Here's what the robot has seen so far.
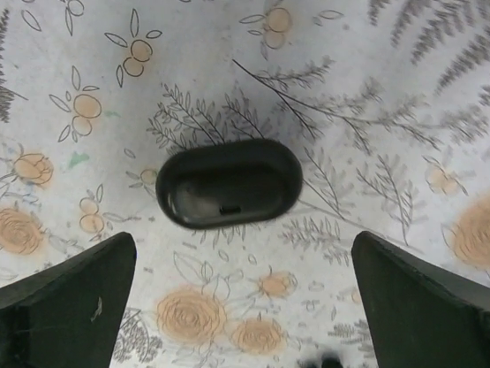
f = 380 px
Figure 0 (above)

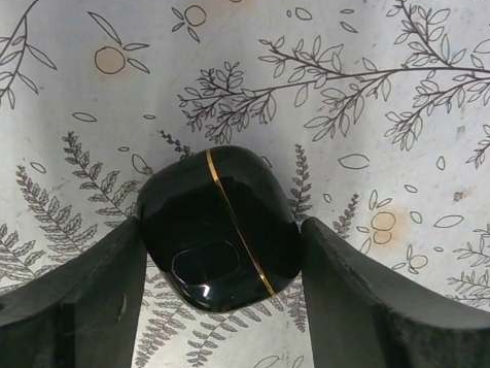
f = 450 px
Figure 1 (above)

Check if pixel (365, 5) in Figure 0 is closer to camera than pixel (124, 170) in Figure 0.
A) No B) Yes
B
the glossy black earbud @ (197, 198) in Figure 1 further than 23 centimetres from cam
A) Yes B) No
B
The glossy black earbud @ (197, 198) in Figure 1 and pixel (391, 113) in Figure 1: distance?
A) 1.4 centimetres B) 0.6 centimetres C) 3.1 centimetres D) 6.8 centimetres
D
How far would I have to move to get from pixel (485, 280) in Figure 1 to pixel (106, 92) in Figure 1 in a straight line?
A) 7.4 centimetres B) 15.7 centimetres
B
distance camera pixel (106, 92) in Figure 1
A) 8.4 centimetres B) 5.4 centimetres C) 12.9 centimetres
C
